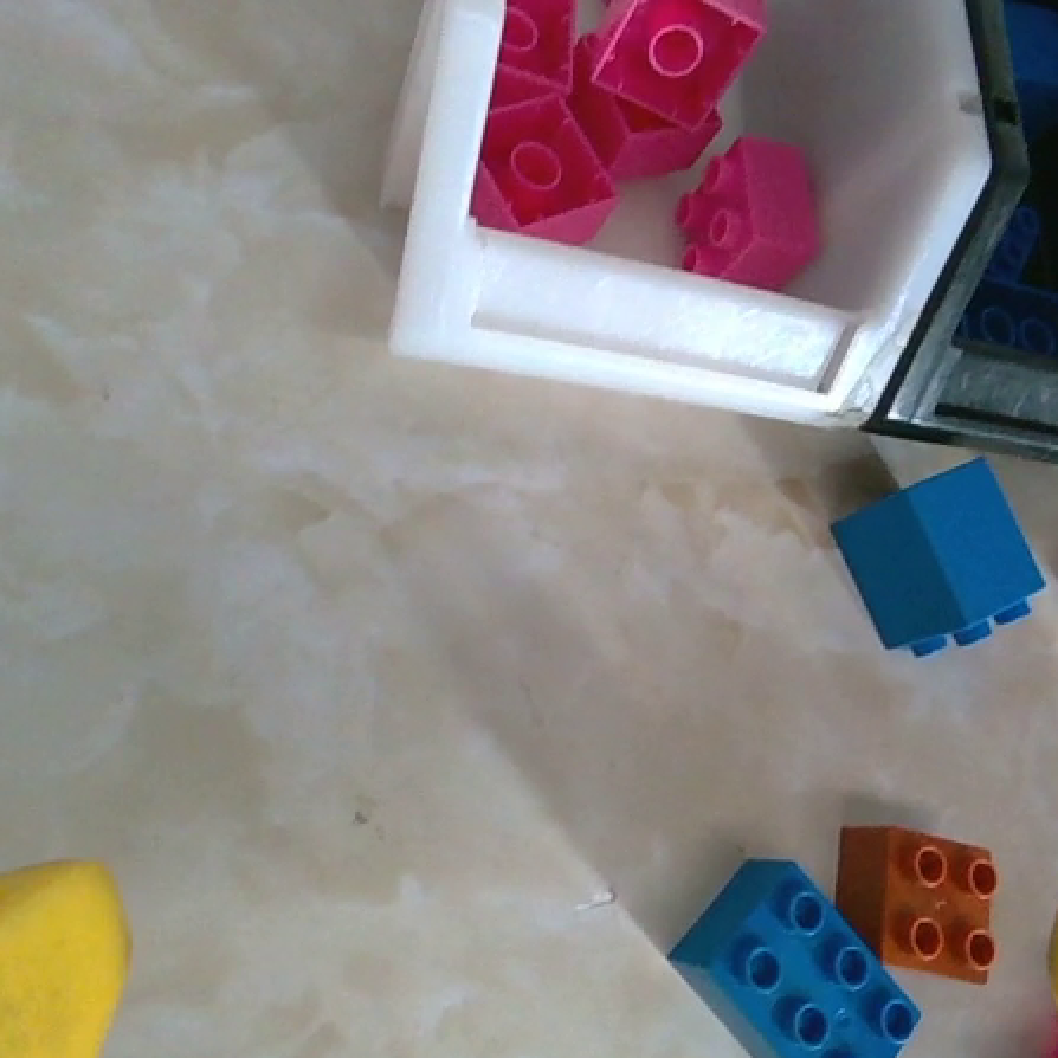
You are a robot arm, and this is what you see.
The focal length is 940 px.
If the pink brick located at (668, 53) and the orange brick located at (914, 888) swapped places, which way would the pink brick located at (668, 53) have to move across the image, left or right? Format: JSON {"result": "right"}
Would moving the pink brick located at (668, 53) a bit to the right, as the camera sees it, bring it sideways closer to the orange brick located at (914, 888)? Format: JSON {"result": "yes"}
